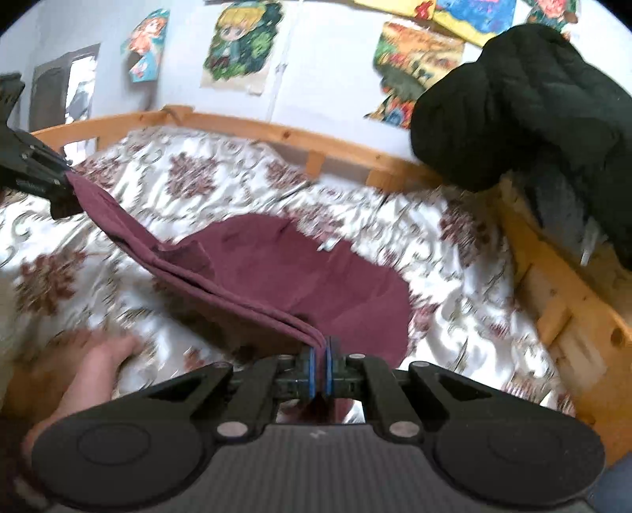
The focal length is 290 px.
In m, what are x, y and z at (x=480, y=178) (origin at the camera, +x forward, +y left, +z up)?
(0.526, -0.342, 0.203)

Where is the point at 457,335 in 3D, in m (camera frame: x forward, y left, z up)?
(0.363, -0.189, -0.083)

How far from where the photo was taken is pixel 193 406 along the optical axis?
6.1 cm

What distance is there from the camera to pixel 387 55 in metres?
0.69

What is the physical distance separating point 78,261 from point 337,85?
833 mm

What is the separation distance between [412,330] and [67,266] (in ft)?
1.84

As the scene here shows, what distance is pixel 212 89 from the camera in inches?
32.69

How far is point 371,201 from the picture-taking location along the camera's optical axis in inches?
29.18

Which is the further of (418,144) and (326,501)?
(418,144)

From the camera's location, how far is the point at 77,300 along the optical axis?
1.036 ft

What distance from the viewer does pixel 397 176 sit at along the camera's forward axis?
806 mm

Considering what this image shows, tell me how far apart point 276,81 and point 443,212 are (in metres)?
0.66

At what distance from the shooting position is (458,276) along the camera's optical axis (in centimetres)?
52.0

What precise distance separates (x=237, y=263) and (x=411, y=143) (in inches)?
18.19

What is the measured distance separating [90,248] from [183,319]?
25.5 cm

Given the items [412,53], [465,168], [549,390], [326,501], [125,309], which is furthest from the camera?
[412,53]

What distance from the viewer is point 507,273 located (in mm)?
522

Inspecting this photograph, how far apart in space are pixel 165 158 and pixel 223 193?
189 millimetres

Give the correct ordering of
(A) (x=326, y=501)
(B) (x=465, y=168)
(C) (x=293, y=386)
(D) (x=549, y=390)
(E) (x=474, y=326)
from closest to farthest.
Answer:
(A) (x=326, y=501) → (C) (x=293, y=386) → (D) (x=549, y=390) → (E) (x=474, y=326) → (B) (x=465, y=168)

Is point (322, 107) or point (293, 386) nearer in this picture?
point (293, 386)

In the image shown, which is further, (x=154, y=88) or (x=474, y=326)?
(x=154, y=88)

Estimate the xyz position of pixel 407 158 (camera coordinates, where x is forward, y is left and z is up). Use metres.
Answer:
(0.823, -0.271, 0.359)

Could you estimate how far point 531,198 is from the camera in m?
0.42
